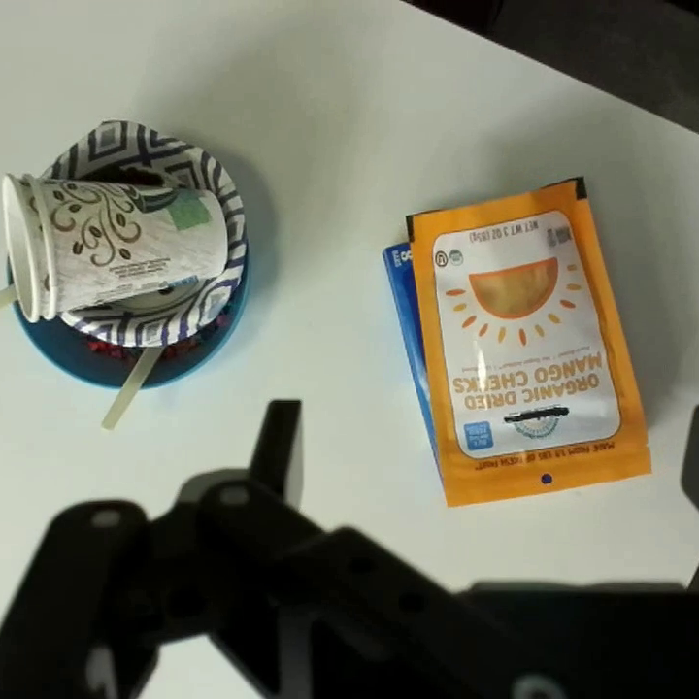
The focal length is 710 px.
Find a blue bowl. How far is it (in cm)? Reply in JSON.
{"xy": [71, 353], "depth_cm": 50.4}
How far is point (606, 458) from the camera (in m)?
0.50
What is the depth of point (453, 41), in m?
0.56
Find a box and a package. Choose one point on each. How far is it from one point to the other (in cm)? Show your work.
Box: pixel (407, 306), depth ≈ 52.4 cm
Package: pixel (527, 341), depth ≈ 48.9 cm
Gap in the image plane ≈ 8.4 cm
Depth gap = 52.4 - 48.9 = 3.5 cm
Distance = sqrt(gap in the image plane^2 + depth gap^2) = sqrt(8.4^2 + 3.5^2) = 9.1 cm
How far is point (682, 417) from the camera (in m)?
0.56
